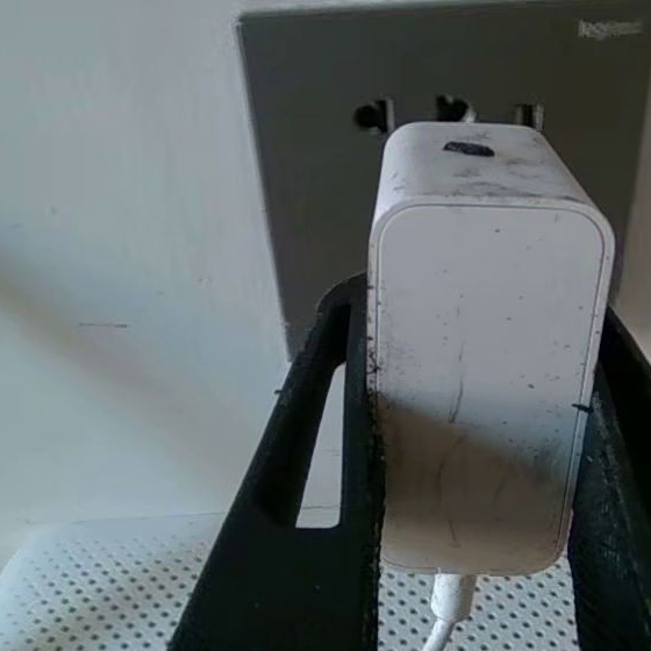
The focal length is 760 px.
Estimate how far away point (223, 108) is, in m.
0.171
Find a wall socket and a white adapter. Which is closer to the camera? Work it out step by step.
Wall socket: pixel (533, 62), depth ≈ 16.2 cm
White adapter: pixel (492, 234), depth ≈ 8.9 cm
Compare the depths: 8.9 < 16.2
Answer: white adapter
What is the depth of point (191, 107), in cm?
17.1
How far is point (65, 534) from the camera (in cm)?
24.4
